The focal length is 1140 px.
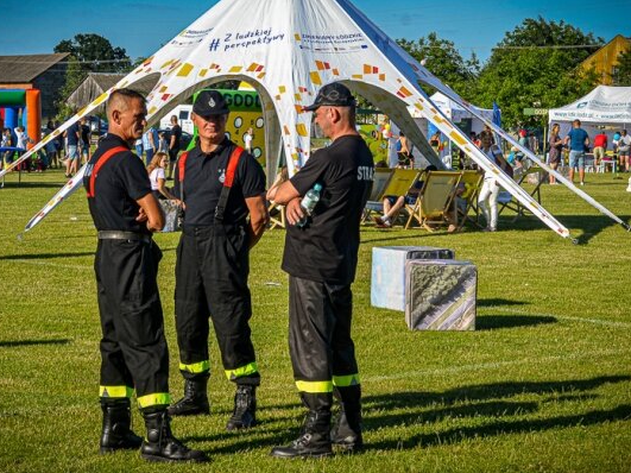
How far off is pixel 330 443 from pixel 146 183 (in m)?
1.90

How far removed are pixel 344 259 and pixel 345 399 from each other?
2.79ft

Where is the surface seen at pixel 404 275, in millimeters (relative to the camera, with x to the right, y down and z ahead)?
(915, 396, 11745)

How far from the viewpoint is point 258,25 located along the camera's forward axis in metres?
21.8

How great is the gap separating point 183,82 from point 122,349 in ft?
48.8

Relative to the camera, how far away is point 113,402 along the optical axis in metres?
6.78

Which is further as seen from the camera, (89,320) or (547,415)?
(89,320)

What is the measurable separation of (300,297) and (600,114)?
51.1 m

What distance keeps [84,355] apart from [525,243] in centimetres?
1194

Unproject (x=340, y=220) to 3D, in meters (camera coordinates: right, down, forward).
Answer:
(0.15, -0.10, 6.82)

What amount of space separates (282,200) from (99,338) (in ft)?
14.5

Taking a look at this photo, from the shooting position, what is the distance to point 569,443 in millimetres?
7143

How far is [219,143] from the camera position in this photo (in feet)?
25.5

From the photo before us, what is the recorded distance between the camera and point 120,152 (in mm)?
6611

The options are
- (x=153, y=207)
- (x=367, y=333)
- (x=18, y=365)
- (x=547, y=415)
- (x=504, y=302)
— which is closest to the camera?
(x=153, y=207)

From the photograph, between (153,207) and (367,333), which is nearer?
(153,207)

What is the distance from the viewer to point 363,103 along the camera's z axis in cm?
7064

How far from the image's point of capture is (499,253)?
18.5m

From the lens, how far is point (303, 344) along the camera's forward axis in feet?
22.2

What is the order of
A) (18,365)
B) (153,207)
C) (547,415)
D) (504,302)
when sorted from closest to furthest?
1. (153,207)
2. (547,415)
3. (18,365)
4. (504,302)

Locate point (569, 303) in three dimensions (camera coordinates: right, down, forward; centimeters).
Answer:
(293, 77, 1320)

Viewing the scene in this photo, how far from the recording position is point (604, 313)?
12.5 m

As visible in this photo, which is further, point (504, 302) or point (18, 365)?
point (504, 302)
